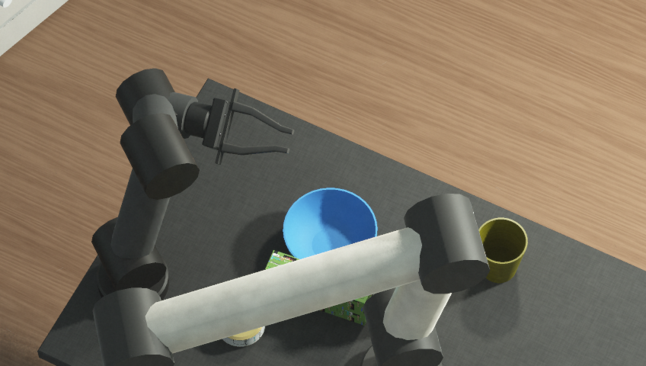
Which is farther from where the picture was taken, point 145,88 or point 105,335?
point 145,88

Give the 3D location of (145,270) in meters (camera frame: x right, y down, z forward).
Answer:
(-0.303, 0.149, 4.178)

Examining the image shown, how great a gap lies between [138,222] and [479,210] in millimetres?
659

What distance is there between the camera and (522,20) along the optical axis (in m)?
5.332

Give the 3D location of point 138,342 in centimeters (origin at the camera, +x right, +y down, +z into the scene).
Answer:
(-28.6, 24.7, 379.9)

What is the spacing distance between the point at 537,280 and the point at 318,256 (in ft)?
2.067

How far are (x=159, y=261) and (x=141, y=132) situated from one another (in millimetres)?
312

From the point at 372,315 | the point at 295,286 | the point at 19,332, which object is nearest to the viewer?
the point at 295,286

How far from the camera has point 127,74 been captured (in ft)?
17.307

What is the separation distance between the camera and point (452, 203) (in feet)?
12.424

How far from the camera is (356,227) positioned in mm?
4350

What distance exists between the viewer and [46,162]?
5172 millimetres

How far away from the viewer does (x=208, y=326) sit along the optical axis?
3813mm

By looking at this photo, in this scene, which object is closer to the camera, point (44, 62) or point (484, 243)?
point (484, 243)

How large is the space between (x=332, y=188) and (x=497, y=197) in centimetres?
86.2

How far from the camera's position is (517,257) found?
422.0 cm

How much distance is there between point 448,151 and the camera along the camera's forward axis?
517.5 centimetres

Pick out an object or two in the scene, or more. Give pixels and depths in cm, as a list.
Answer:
- bowl (327,222): 436.4 cm
